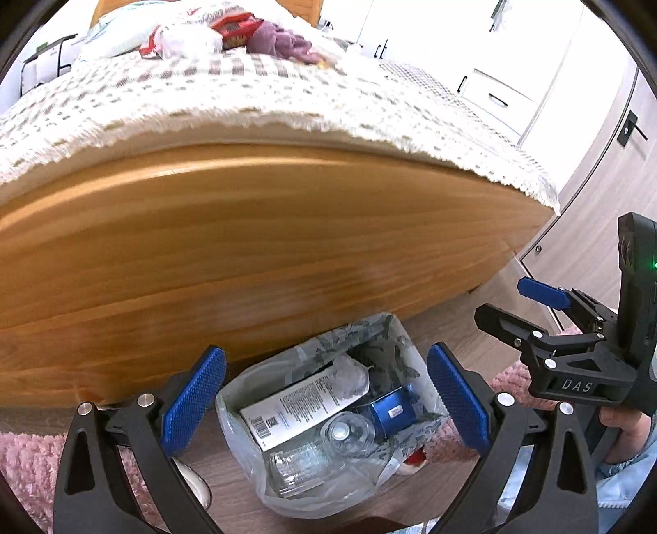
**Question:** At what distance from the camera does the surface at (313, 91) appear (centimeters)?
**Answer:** 10.6 centimeters

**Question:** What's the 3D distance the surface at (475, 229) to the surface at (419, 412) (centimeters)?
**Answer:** 26.6 centimeters

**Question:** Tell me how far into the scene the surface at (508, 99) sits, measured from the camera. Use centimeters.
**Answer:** 73.6 centimeters

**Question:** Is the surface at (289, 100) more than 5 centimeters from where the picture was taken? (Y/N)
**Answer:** Y

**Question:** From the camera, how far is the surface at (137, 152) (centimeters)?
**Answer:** 8.1 centimeters

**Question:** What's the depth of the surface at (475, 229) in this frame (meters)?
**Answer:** 0.267 meters

